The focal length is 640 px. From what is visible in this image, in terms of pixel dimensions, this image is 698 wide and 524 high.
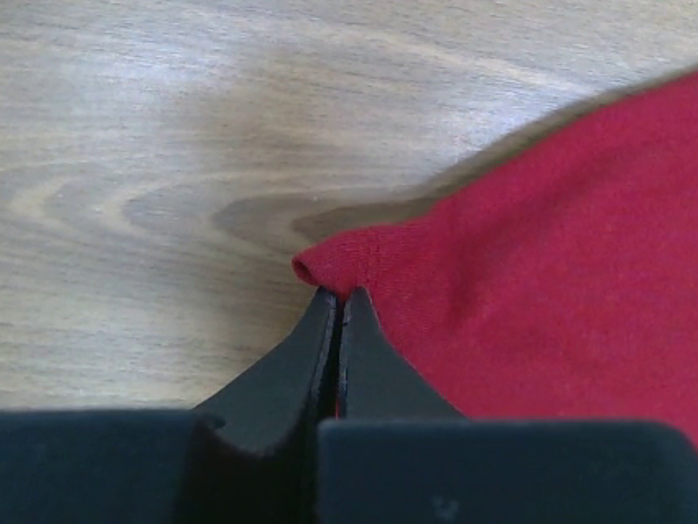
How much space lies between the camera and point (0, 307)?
188mm

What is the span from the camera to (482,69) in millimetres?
194

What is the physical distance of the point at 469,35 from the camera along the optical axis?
19.1 cm

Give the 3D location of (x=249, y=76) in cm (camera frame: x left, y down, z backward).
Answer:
(2.9, -5.4, -18.4)

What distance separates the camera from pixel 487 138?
0.652 ft

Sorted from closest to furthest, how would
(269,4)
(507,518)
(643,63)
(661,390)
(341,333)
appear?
(507,518) < (341,333) < (269,4) < (643,63) < (661,390)

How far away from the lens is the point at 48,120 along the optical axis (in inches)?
7.04

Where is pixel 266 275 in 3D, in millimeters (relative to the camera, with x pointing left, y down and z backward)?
(25, 4, -198)

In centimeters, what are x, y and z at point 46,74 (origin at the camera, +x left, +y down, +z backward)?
(8.4, -5.2, -17.6)

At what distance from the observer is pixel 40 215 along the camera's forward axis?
184mm

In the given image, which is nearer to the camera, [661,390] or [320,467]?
[320,467]

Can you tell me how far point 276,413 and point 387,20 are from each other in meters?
0.141

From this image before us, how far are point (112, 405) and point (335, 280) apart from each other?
7.9cm

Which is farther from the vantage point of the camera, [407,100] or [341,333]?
[407,100]

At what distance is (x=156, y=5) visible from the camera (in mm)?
176

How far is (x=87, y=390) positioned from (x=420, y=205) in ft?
0.379

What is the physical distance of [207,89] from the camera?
183 mm

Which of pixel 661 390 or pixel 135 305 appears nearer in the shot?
pixel 135 305

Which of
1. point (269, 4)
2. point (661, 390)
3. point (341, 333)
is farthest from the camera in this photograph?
point (661, 390)

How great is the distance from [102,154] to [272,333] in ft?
0.239

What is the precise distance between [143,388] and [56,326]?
31 mm

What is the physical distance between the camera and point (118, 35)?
0.177m

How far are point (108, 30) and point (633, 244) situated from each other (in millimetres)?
175
